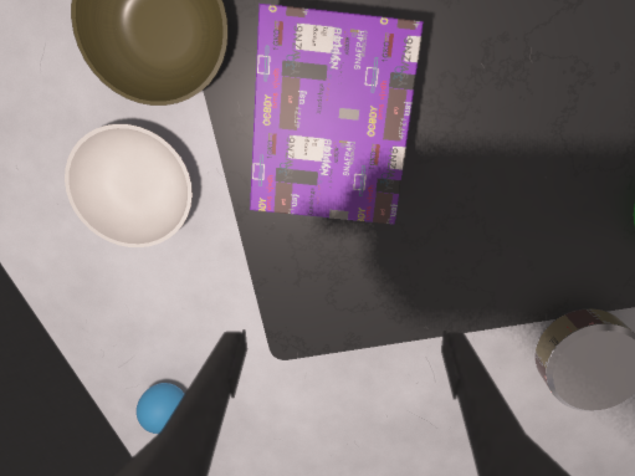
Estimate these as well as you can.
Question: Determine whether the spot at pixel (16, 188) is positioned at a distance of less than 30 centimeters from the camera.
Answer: no

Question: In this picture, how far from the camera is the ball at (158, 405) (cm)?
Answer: 42.6 centimeters

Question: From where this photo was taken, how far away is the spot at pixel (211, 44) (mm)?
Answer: 351 millimeters

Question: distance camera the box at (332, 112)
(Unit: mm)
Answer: 311 millimeters

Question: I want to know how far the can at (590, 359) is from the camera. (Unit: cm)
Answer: 38.7 centimeters

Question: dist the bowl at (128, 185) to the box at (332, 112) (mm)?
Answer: 188 millimeters

